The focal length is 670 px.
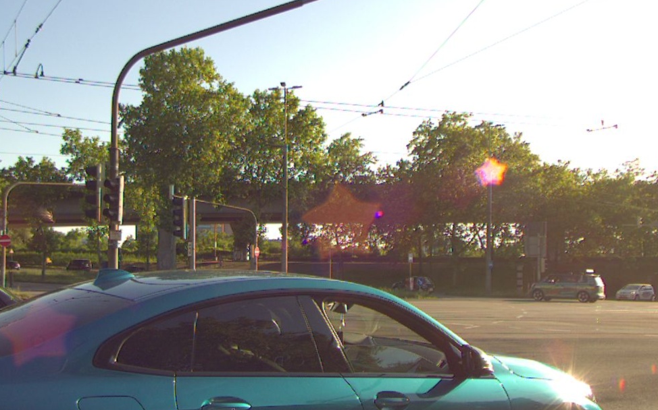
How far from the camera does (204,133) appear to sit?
45.3 meters

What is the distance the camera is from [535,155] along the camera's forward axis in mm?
84222

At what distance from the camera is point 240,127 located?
194 ft

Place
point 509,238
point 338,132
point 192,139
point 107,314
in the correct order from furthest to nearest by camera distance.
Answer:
point 338,132 → point 509,238 → point 192,139 → point 107,314

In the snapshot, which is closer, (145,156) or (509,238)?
(145,156)

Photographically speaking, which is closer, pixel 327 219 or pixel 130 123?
pixel 130 123

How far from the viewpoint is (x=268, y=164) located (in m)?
57.0

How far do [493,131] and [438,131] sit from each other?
5396 mm

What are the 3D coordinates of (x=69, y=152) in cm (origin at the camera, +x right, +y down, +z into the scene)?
(-2110, -425, 5217)

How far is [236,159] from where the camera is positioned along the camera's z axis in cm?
6041

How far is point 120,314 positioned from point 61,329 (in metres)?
0.24

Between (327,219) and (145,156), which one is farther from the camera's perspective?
(327,219)

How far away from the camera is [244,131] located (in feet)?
178

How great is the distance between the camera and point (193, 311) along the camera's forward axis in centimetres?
272

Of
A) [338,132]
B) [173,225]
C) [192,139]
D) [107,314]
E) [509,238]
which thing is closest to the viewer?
[107,314]

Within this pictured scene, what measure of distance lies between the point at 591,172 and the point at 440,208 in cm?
1915

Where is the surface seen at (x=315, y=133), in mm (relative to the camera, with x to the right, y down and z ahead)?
(-1257, -5380, 53455)

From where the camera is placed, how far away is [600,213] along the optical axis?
7602 cm

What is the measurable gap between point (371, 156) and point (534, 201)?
729 inches

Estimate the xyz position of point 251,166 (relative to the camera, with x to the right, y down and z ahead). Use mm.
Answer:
(-7072, -3401, 60387)

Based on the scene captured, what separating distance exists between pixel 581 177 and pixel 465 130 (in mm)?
17425

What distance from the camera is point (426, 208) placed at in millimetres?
72242

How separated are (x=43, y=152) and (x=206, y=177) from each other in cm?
1417
